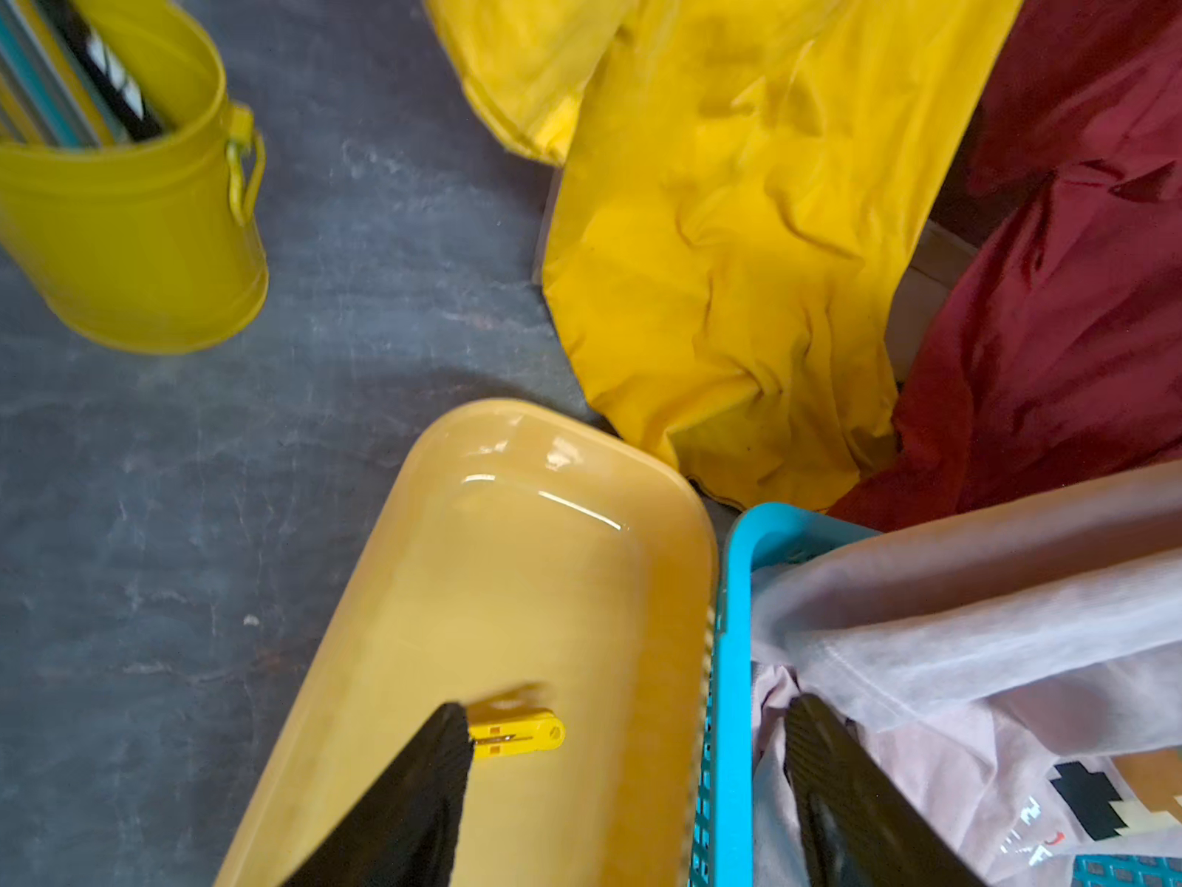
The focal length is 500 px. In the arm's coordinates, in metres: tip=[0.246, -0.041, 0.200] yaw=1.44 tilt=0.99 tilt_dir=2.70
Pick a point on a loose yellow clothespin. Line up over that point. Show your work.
Loose yellow clothespin: pixel (521, 735)
Going straight down, the gripper lands at: (474, 710)
Offset right in the image ≈ 0.020 m
Offset up in the image ≈ -0.011 m
Image right, in the arm's axes = (cos(yaw), sin(yaw)) = (cos(1.44), sin(1.44)) = (0.130, 0.991)
Image up, in the arm's axes = (-sin(yaw), cos(yaw)) = (-0.991, 0.130)
Move = offset right * image right + offset up * image up = 0.020 * (0.130, 0.991) + (-0.011) * (-0.991, 0.130) = (0.014, 0.018) m
Goal = tip + move = (0.246, -0.041) + (0.014, 0.018) = (0.260, -0.023) m
Length of the move = sqrt(0.014^2 + 0.018^2) = 0.023 m
Already lined up (within 0.02 m)? 0.023 >= 0.02, so no
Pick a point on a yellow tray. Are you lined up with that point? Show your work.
Yellow tray: pixel (538, 585)
Going straight down, the gripper lands at: (474, 710)
Offset right in the image ≈ 0.027 m
Offset up in the image ≈ 0.059 m
Image right, in the arm's axes = (cos(yaw), sin(yaw)) = (cos(1.44), sin(1.44)) = (0.130, 0.991)
Image up, in the arm's axes = (-sin(yaw), cos(yaw)) = (-0.991, 0.130)
Move = offset right * image right + offset up * image up = 0.027 * (0.130, 0.991) + 0.059 * (-0.991, 0.130) = (-0.055, 0.034) m
Goal = tip + move = (0.246, -0.041) + (-0.055, 0.034) = (0.191, -0.007) m
Length of the move = sqrt((-0.055)^2 + 0.034^2) = 0.065 m
Lined up (within 0.02 m)? 0.065 >= 0.02, so no
